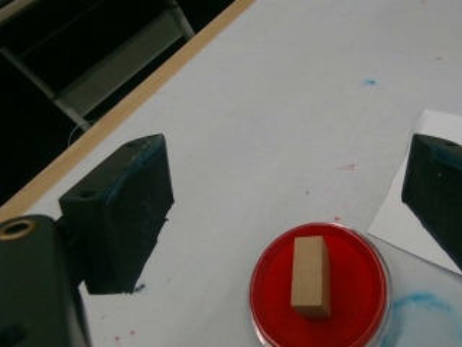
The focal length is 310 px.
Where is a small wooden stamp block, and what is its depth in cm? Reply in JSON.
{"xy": [311, 276], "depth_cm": 15.2}
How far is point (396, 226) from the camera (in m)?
0.192
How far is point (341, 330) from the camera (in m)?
0.155
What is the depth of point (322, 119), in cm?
27.3
